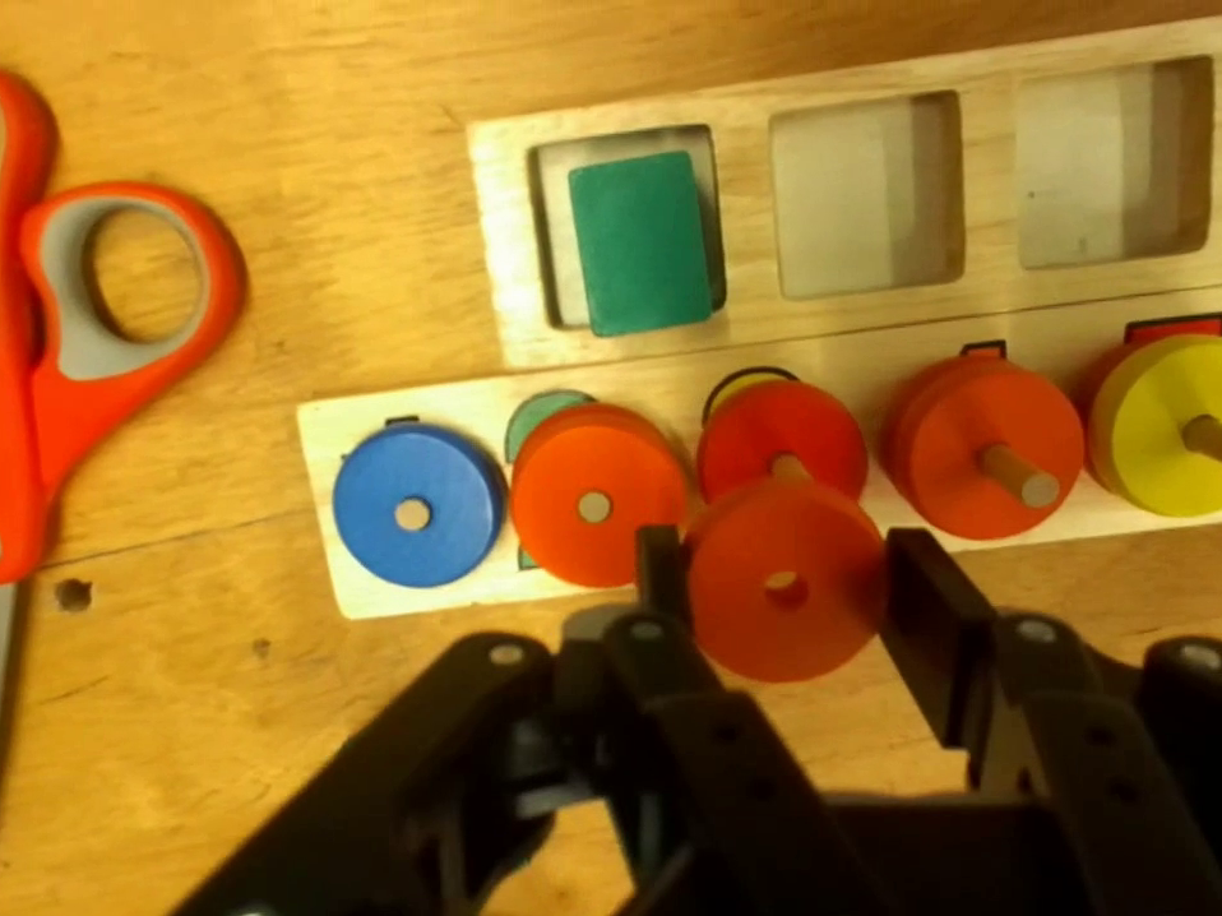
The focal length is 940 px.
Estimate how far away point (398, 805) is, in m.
0.092
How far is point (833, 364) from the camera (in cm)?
20.7
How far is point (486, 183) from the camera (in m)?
0.198
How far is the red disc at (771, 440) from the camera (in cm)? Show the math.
True size ≈ 3.5 cm
Edges: (699, 441), (862, 439)
Size in pixels = sqrt((862 - 699)^2 + (441 - 439)^2) = 163 px
Distance from the camera = focal length * true size / size in pixels = 940 * 3.5 / 163 = 20.2 cm
